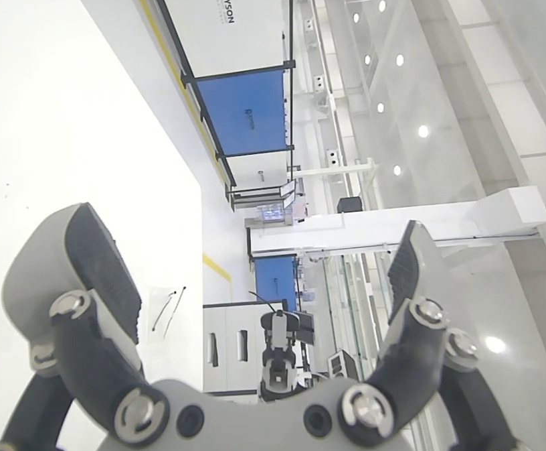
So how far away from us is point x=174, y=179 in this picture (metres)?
Point x=174, y=179 sits about 0.692 m away.
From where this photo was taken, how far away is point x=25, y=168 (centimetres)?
The camera is 27.9 cm from point x=25, y=168.
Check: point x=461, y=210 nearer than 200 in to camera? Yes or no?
Yes.
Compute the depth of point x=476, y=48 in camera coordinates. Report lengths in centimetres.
That's 352.4 cm.
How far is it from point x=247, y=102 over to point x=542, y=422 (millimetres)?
My estimate is 4347 mm.
